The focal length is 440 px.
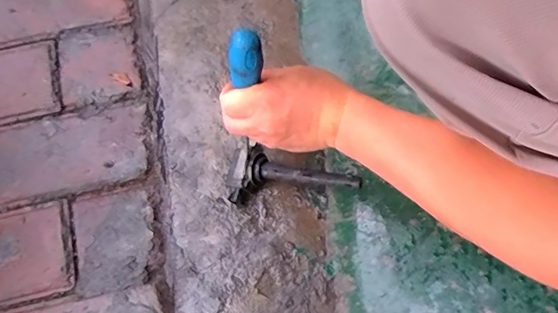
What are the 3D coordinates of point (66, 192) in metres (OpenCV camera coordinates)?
(-0.268, 0.046, 0.558)

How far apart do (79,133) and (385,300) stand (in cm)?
43.3

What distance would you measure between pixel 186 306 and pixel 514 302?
0.355 meters

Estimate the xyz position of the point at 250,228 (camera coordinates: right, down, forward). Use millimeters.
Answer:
(-35, 88, 539)

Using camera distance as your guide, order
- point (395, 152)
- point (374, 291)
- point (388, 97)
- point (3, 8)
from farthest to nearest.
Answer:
point (3, 8), point (388, 97), point (374, 291), point (395, 152)

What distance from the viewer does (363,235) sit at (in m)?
0.516

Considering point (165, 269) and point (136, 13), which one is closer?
point (165, 269)

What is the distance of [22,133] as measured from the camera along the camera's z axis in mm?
582

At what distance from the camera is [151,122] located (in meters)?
0.588

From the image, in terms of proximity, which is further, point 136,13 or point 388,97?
point 136,13

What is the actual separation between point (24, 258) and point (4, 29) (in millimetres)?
326

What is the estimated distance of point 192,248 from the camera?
0.532 meters

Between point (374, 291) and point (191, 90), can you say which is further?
point (191, 90)

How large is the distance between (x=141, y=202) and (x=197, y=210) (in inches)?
2.82

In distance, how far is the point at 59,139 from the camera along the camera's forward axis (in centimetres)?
57.6

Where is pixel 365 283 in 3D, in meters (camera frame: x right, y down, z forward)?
(0.099, 0.144, 0.502)

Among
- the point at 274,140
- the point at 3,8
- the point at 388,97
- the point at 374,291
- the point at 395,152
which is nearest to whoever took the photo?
the point at 395,152

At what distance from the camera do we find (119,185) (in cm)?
56.3

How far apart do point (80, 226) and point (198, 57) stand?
271 millimetres

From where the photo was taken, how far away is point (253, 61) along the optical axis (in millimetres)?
361

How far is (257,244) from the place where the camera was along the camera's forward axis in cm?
53.2

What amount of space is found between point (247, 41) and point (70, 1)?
41.8cm

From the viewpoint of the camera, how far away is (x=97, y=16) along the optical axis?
0.630 meters
